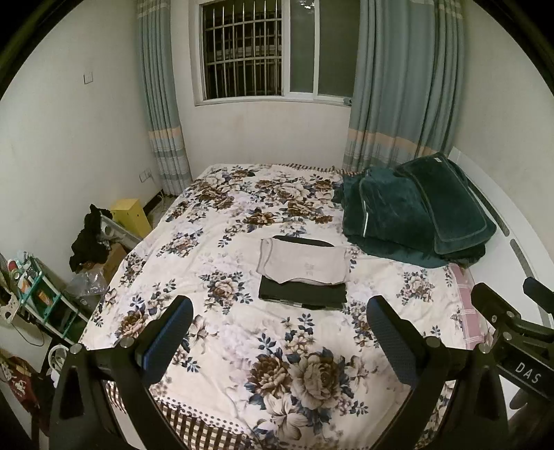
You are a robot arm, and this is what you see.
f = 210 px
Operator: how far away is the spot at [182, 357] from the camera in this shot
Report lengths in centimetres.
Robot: Approx. 57.8 centimetres.
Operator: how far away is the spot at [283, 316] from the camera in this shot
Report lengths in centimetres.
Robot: Approx. 71.1 centimetres.
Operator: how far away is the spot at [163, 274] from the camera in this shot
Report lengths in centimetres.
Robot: Approx. 83.3 centimetres.
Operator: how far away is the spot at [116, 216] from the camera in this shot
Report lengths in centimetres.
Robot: Approx. 149.4 centimetres.
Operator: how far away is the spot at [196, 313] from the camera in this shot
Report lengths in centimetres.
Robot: Approx. 70.9 centimetres.
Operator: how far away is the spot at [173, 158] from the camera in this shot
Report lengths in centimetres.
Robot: Approx. 183.6 centimetres.
